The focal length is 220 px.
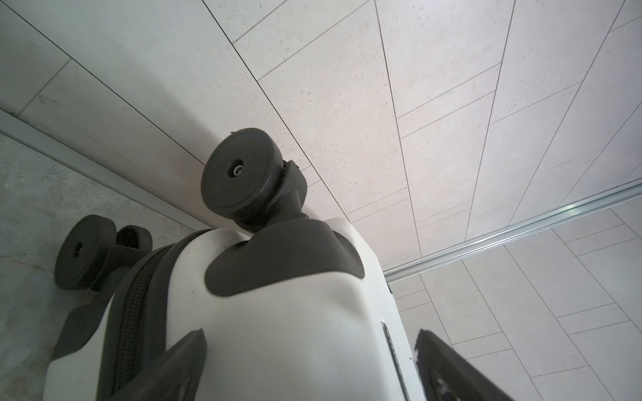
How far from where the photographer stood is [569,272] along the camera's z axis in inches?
23.85

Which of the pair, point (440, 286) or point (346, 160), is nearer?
point (346, 160)

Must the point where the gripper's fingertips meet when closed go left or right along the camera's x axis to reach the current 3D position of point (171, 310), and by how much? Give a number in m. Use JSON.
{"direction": "left", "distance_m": 0.063}

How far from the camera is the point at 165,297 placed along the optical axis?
106 millimetres

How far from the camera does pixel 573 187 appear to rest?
22.20 inches

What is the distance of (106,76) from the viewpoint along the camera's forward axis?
22.5 centimetres

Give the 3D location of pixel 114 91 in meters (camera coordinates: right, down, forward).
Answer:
(-0.206, -0.119, 0.235)

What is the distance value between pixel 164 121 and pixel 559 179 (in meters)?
0.804

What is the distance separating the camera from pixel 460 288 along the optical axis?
0.691 m

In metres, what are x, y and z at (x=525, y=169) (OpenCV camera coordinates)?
(0.458, -0.086, 0.477)

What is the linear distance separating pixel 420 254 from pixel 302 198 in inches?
26.96

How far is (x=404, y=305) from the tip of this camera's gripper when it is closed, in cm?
75.3

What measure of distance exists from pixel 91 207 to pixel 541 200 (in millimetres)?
909

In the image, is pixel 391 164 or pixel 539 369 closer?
pixel 391 164

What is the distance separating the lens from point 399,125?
34.0cm

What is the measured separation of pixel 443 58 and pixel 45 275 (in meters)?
0.447

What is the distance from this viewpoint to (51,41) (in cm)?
19.7

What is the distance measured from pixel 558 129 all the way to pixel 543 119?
57 millimetres

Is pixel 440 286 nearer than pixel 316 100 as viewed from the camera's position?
No

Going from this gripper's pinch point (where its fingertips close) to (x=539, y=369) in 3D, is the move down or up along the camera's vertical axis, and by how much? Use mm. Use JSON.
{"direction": "down", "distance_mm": 311}

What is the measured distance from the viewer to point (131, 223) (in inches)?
9.98

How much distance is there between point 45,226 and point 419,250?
30.43 inches

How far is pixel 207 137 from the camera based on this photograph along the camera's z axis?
0.296 metres

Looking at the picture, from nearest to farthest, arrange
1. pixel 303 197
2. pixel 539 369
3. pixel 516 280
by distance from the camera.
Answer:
1. pixel 303 197
2. pixel 539 369
3. pixel 516 280

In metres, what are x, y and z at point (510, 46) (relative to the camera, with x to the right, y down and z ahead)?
(0.247, -0.193, 0.279)

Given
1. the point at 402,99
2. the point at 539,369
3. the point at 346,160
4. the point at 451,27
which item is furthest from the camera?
the point at 539,369

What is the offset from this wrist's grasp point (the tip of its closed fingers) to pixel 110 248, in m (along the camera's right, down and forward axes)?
(-0.152, -0.026, 0.077)
